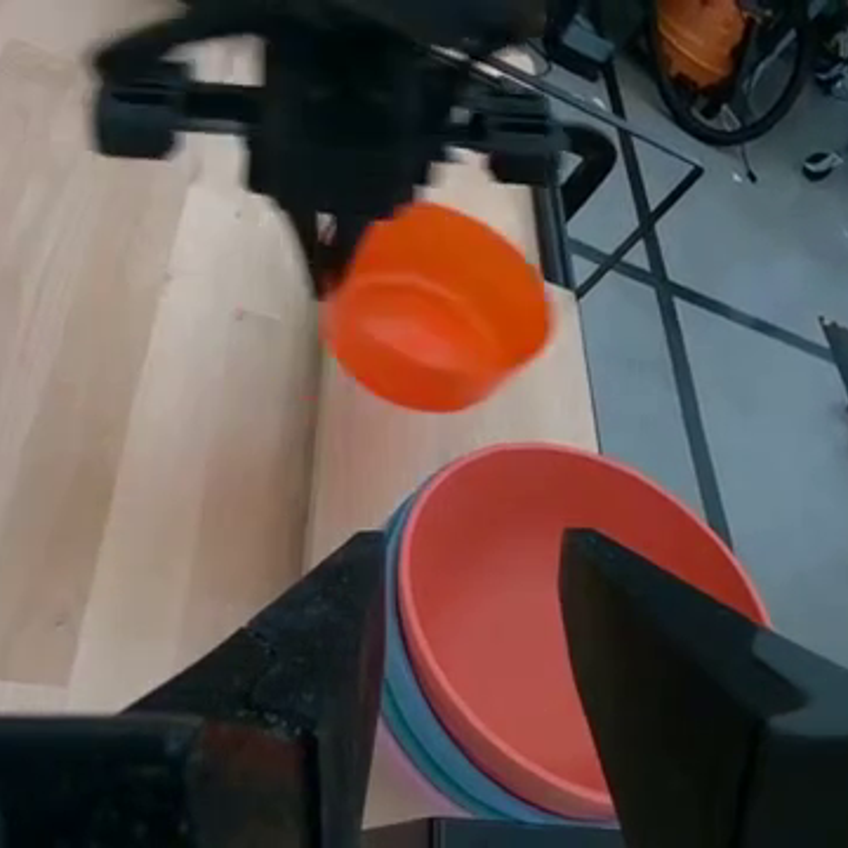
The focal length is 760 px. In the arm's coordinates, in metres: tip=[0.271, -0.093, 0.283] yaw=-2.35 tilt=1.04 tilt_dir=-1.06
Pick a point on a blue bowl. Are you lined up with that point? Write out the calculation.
Blue bowl: at (418, 729)
Going straight down, the gripper lands at: (129, 831)
Offset right in the image ≈ 0.068 m
Offset up in the image ≈ 0.019 m
Image right, in the arm's axes = (cos(yaw), sin(yaw)) = (cos(-2.35), sin(-2.35)) = (-0.703, -0.711)
Image up, in the arm's axes = (-sin(yaw), cos(yaw)) = (0.711, -0.703)
Move = offset right · image right + offset up · image up = 0.068 · (-0.703, -0.711) + 0.019 · (0.711, -0.703) = (-0.034, -0.062) m
New position = tip + move = (0.271, -0.093) + (-0.034, -0.062) = (0.237, -0.155) m
Distance to move = √((-0.034)² + (-0.062)²) = 0.071 m
Lined up (within 0.02 m)? 0.071 ≥ 0.02, so no
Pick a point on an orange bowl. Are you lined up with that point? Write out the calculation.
Orange bowl: at (436, 309)
Going straight down, the gripper lands at: (129, 831)
Offset right in the image ≈ 0.095 m
Offset up in the image ≈ 0.248 m
Image right, in the arm's axes = (cos(yaw), sin(yaw)) = (cos(-2.35), sin(-2.35)) = (-0.703, -0.711)
Image up, in the arm's axes = (-sin(yaw), cos(yaw)) = (0.711, -0.703)
Move = offset right · image right + offset up · image up = 0.095 · (-0.703, -0.711) + 0.248 · (0.711, -0.703) = (0.110, -0.242) m
New position = tip + move = (0.271, -0.093) + (0.110, -0.242) = (0.381, -0.335) m
Distance to move = √(0.110² + (-0.242)²) = 0.266 m
Lined up (within 0.02 m)? 0.266 ≥ 0.02, so no
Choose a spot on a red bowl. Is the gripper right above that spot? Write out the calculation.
Red bowl: at (517, 493)
Going straight down, the gripper lands at: (129, 831)
Offset right in the image ≈ 0.115 m
Offset up in the image ≈ 0.121 m
Image right, in the arm's axes = (cos(yaw), sin(yaw)) = (cos(-2.35), sin(-2.35)) = (-0.703, -0.711)
Image up, in the arm's axes = (-sin(yaw), cos(yaw)) = (0.711, -0.703)
Move = offset right · image right + offset up · image up = 0.115 · (-0.703, -0.711) + 0.121 · (0.711, -0.703) = (0.005, -0.167) m
New position = tip + move = (0.271, -0.093) + (0.005, -0.167) = (0.276, -0.260) m
Distance to move = √(0.005² + (-0.167)²) = 0.167 m
Lined up (within 0.02 m)? 0.167 ≥ 0.02, so no
